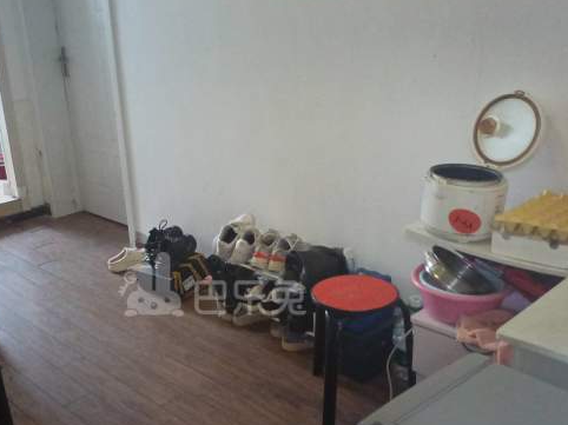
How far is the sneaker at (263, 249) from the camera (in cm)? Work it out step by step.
Edge pixels: (271, 229), (257, 268)
True span across the line of sight ≈ 18.2 cm
Span in pixels = √((271 - 257)² + (268 - 229)²) = 41 px
Focal length ≈ 710 px
Depth = focal length × true span / span in pixels = 710 × 18.2 / 41 = 315.2 cm
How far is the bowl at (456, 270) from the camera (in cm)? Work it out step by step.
Edge pixels: (424, 261), (497, 287)
True span across the line of sight ≈ 25.4 cm
Span in pixels = √((497 - 424)² + (287 - 261)²) = 77 px
Depth = focal length × true span / span in pixels = 710 × 25.4 / 77 = 234.2 cm
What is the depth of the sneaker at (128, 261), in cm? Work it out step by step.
Edge pixels: (107, 267), (145, 250)
True span across the line of sight ≈ 22.8 cm
Span in pixels = √((145 - 107)² + (267 - 250)²) = 42 px
Depth = focal length × true span / span in pixels = 710 × 22.8 / 42 = 385.4 cm
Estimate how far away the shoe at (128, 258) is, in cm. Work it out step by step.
Edge pixels: (107, 267), (145, 250)
True span across the line of sight ≈ 22.8 cm
Span in pixels = √((145 - 107)² + (267 - 250)²) = 42 px
Depth = focal length × true span / span in pixels = 710 × 22.8 / 42 = 385.4 cm
